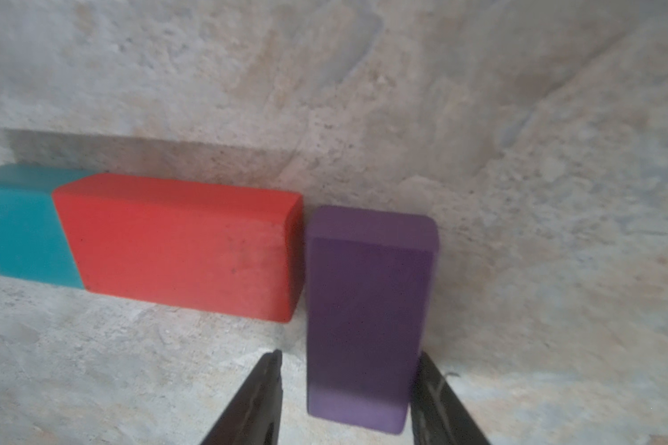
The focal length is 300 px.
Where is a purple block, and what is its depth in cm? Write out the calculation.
Position in the image: (367, 304)
Opposite edges: (306, 314), (423, 326)
Size in the image = sqrt((423 - 306)^2 + (326 - 314)^2) = 118 px
True size: about 2.9 cm
Depth = focal length * true size / size in the image = 300 * 2.9 / 118 = 7.4 cm
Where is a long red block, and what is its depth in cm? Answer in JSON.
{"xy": [178, 244], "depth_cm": 7.4}
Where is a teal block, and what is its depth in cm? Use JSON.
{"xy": [17, 226], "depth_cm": 8.1}
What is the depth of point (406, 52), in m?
0.065
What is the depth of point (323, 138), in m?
0.076
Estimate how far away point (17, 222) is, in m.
0.081
